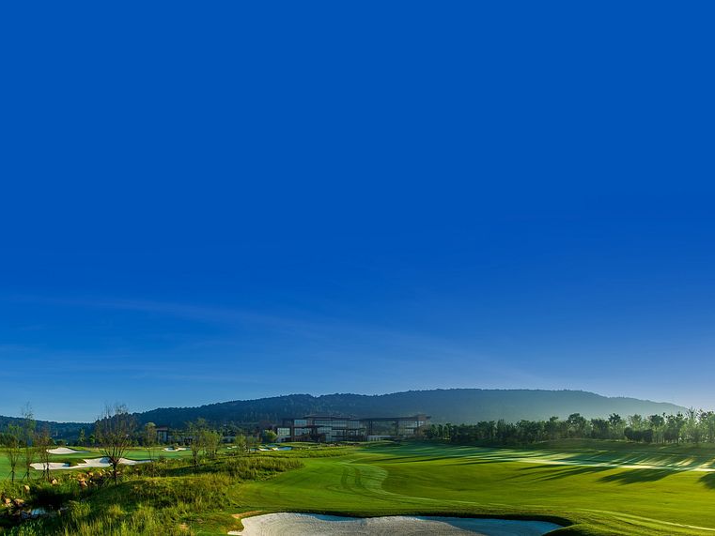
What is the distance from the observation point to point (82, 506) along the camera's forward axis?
28989 mm

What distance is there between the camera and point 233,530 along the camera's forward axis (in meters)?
22.8

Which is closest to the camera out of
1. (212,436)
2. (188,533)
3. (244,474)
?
(188,533)

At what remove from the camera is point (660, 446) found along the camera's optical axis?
72566mm

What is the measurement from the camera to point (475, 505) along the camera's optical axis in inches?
1050

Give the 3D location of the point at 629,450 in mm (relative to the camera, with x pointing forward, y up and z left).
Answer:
(69894, -21325, -31740)

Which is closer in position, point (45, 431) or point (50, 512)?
point (50, 512)

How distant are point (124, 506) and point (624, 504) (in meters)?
22.2

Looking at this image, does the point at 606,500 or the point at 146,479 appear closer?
the point at 606,500

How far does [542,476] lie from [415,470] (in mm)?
8961

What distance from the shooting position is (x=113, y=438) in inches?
1925

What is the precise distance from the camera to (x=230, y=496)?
30148mm

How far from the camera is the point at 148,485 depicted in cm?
3124

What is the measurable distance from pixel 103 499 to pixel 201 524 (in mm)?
9834

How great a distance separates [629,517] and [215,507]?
1719cm

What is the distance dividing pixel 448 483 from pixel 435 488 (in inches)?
102

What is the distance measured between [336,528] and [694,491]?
20293 mm

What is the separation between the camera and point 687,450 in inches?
2655

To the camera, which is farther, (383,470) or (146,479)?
(383,470)

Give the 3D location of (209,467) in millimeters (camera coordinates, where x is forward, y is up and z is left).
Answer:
(43519, -14234, 10508)

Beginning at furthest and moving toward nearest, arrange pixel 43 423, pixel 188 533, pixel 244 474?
pixel 43 423 → pixel 244 474 → pixel 188 533

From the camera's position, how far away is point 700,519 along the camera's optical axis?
73.6 feet

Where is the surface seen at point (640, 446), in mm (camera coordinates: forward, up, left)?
(72882, -21790, -34488)
